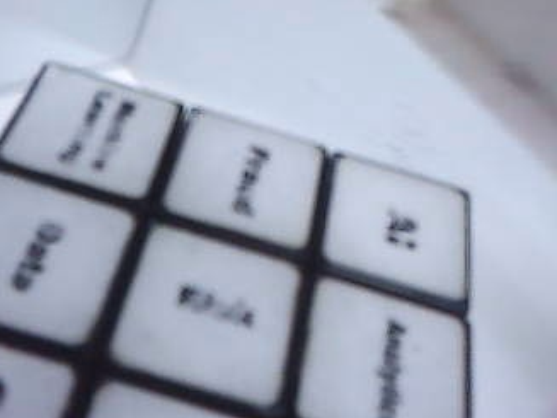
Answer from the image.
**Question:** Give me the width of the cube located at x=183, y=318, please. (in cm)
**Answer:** 1.7 cm

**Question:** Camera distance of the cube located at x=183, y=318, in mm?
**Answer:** 77 mm

